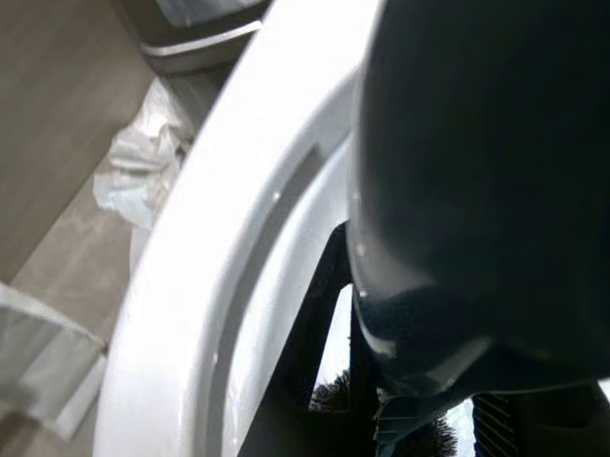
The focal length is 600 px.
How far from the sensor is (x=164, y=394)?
0.903ft

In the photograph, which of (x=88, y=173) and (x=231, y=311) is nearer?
(x=231, y=311)

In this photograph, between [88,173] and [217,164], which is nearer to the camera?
[217,164]

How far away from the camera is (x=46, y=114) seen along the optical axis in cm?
68.0

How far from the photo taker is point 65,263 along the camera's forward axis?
0.764m

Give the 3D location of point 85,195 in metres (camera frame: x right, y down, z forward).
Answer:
(-0.275, -0.041, 0.787)

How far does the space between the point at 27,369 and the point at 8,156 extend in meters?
0.225

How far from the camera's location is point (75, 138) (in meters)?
0.736

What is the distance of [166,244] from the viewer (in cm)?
29.4

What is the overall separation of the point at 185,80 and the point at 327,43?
21.7 centimetres

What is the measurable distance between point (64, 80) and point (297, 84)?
45.2 cm

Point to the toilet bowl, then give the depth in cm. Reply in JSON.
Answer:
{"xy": [202, 238], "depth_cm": 29.3}

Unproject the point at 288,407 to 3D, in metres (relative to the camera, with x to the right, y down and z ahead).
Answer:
(-0.002, 0.025, 0.083)

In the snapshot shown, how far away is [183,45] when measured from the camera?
0.469 meters

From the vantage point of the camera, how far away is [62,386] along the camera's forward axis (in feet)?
2.237

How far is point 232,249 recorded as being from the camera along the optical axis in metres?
0.292

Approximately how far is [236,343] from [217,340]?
1.58 inches
